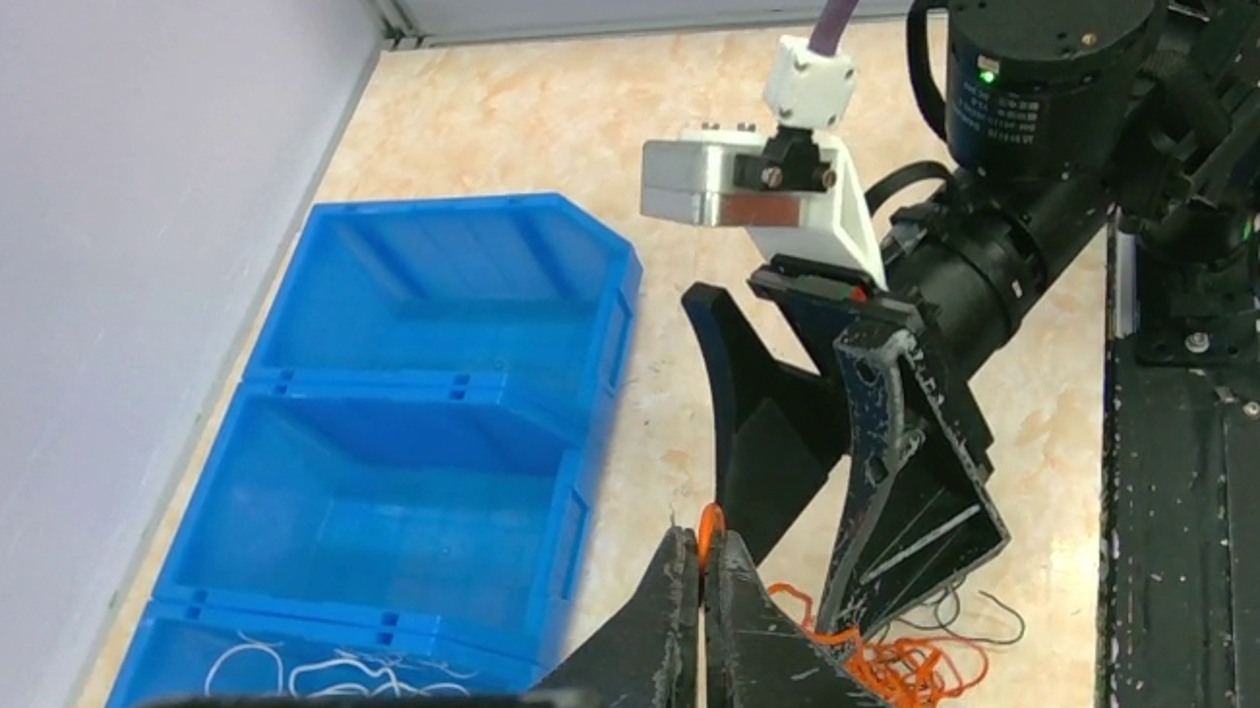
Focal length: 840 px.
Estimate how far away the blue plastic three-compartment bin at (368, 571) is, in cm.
56.1
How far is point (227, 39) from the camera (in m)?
0.736
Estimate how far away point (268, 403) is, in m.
0.566
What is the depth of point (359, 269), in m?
0.657
